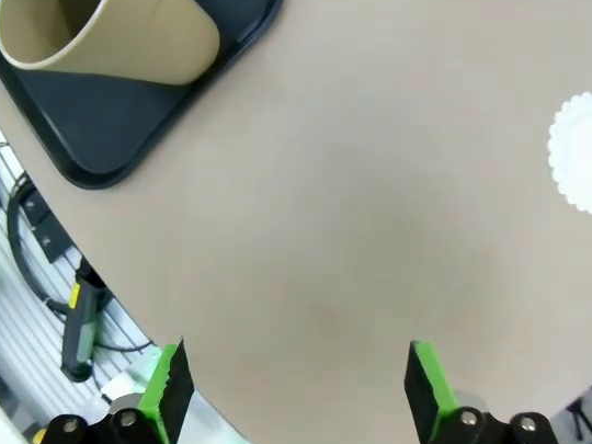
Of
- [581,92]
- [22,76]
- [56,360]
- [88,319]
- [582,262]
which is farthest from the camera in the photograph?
[56,360]

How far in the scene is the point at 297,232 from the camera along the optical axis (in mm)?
308

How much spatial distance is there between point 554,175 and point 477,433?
25.6cm

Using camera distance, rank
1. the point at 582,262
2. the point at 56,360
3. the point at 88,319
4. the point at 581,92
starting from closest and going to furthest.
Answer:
the point at 581,92, the point at 582,262, the point at 88,319, the point at 56,360

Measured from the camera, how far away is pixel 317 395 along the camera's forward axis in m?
0.331

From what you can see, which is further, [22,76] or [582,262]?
[22,76]

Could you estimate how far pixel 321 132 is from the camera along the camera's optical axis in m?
0.292

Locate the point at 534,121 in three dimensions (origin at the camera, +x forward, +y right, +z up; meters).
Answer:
(0.261, 0.183, 0.079)

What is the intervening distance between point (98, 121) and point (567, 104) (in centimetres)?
39.6

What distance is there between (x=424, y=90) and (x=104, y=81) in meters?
0.269

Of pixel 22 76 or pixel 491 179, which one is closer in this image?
pixel 491 179

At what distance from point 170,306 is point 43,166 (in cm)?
19.2

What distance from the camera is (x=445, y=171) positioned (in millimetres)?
281

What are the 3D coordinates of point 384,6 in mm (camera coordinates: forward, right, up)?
(267, 67, 164)

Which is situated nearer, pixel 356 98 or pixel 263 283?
pixel 356 98

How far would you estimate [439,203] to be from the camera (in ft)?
0.939

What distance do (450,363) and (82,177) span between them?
361mm

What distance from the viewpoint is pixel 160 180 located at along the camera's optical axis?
1.049 feet

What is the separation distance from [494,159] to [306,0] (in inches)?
7.38

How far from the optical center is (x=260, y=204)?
0.309m

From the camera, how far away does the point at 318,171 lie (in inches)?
11.71

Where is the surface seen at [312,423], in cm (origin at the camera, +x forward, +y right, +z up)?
(33.7, 1.7, -18.7)

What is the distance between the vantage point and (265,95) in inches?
11.56
